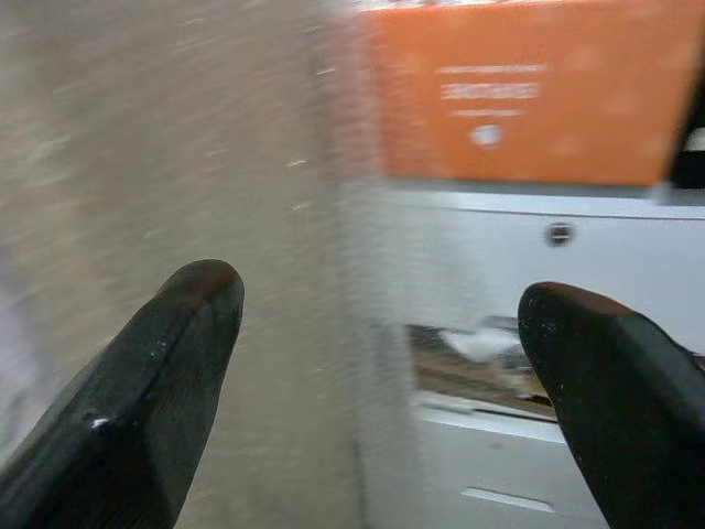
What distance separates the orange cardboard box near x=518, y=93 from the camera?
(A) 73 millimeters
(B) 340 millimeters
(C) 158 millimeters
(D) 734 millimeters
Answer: B
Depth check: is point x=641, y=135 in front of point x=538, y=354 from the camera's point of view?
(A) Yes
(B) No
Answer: B
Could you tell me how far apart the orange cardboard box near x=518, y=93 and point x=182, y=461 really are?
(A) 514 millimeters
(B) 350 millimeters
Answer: B
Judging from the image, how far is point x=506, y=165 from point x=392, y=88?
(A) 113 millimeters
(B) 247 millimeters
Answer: A
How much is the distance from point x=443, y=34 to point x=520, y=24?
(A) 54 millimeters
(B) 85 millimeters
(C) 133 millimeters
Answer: A
